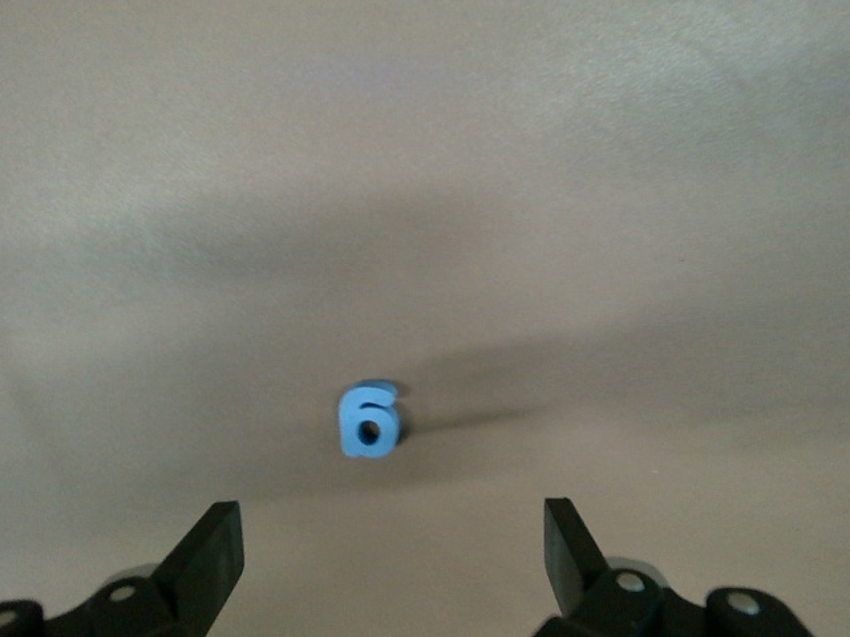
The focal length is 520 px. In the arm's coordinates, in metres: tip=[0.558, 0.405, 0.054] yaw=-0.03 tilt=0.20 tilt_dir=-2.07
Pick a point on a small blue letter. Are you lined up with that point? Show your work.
Small blue letter: at (369, 427)
Spot straight below the gripper: (413, 420)
Error right in the picture ≈ -0.019 m
Error up in the picture ≈ -0.003 m
Picture right, in the arm's axes = (cos(yaw), sin(yaw)) = (cos(-0.03), sin(-0.03)) = (1.000, -0.030)
Picture up, in the arm's axes = (-sin(yaw), cos(yaw)) = (0.030, 1.000)
Move = error right × picture right + error up × picture up = -0.019 × (1.000, -0.030) + (-0.003) × (0.030, 1.000) = (-0.019, -0.002) m
Target = tip + move = (0.558, 0.405) + (-0.019, -0.002) = (0.539, 0.403) m
Distance to move = √((-0.019)² + (-0.002)²) = 0.019 m
Lined up (within 0.02 m)? 0.019 < 0.02, so yes
